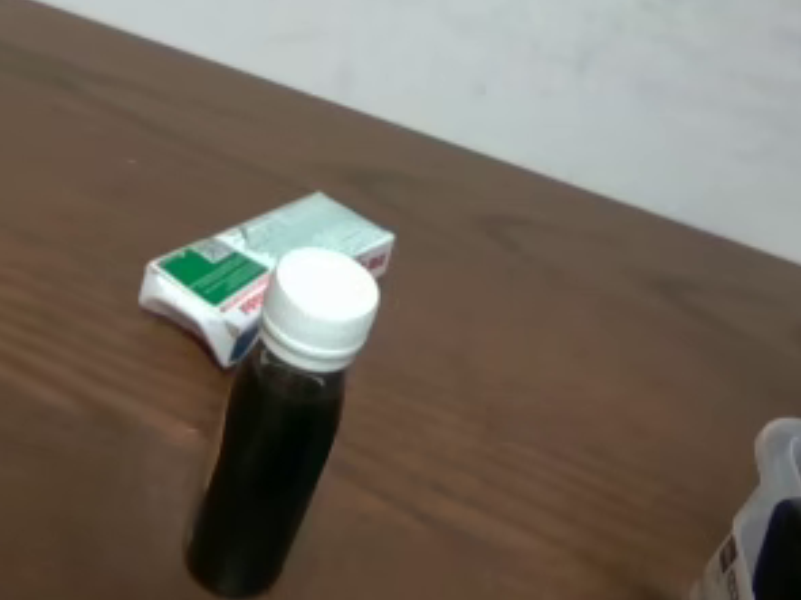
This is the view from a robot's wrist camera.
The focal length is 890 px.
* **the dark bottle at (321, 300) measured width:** 1.2 inches
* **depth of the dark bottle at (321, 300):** 9.1 inches
